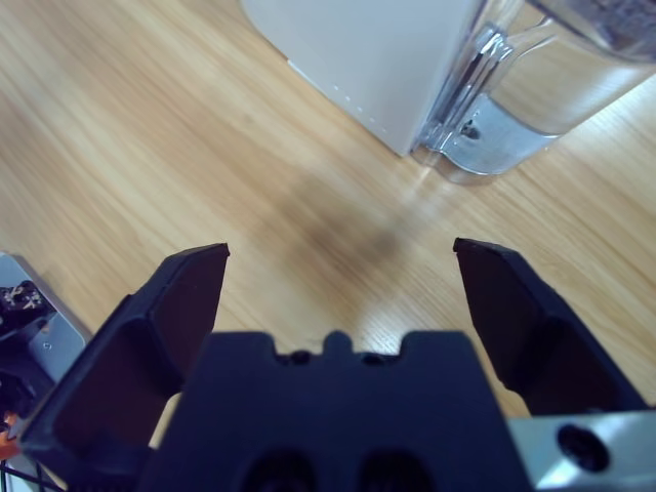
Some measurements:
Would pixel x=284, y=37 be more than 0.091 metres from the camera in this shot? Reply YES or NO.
YES
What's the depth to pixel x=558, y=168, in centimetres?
23.4
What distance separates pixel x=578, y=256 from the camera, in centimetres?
22.8
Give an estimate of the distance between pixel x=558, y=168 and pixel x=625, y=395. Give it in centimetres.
23.3
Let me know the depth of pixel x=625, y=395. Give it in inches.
2.2
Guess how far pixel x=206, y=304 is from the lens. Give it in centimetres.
10.2
